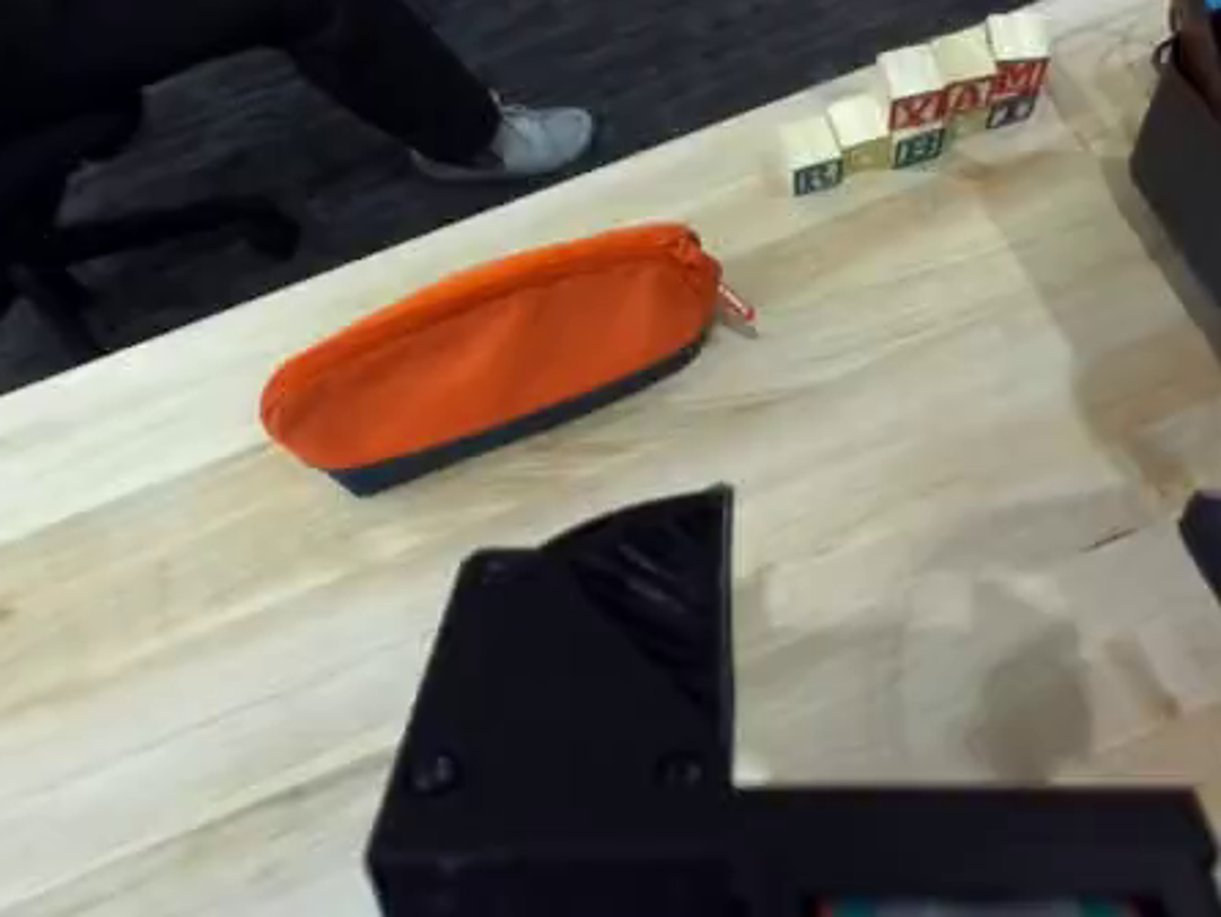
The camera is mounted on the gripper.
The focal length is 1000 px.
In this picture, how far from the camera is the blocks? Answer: Approx. 21.5 in.
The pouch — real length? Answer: Approx. 9.2 in.
